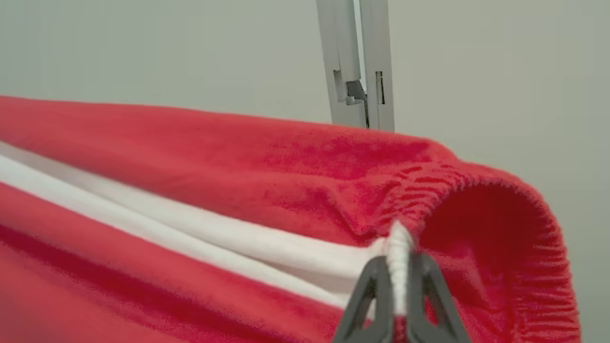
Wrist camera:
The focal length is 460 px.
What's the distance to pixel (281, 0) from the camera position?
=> Estimated at 526 millimeters.
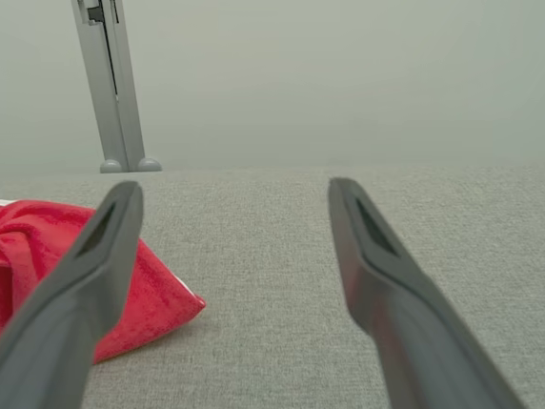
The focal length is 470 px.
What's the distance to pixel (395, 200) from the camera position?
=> Estimated at 405 millimeters.
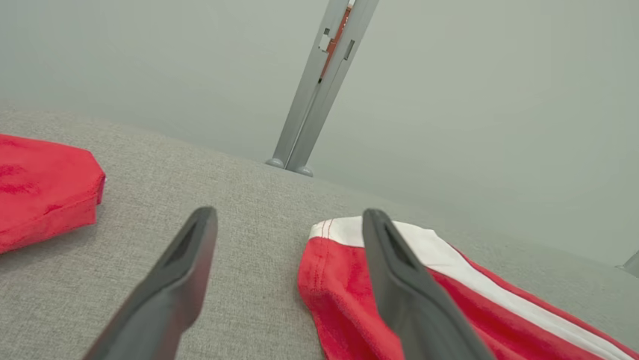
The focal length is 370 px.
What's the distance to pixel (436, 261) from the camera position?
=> Estimated at 288 millimeters.
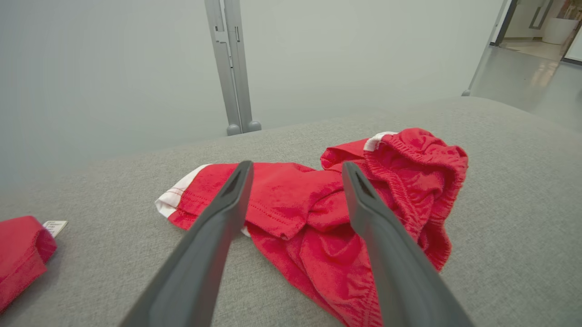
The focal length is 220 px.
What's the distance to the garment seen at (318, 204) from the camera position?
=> Estimated at 191 millimeters.
